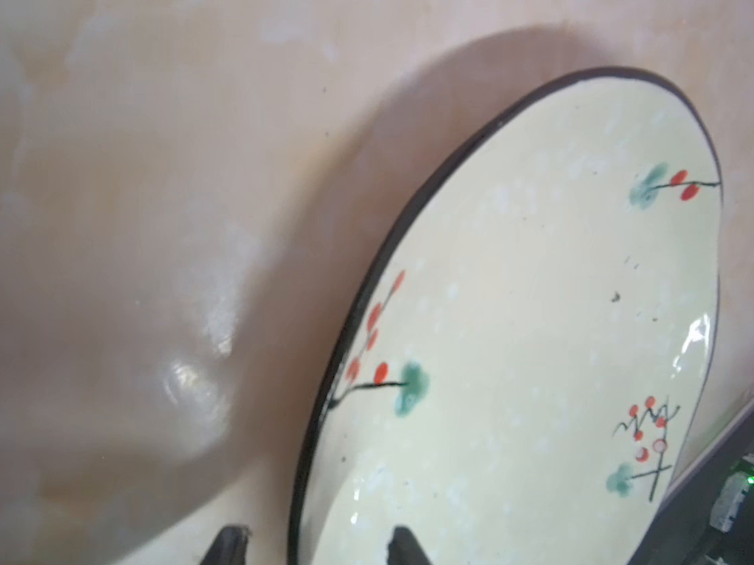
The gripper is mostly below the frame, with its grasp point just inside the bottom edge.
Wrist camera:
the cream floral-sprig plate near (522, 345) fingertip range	9.1cm
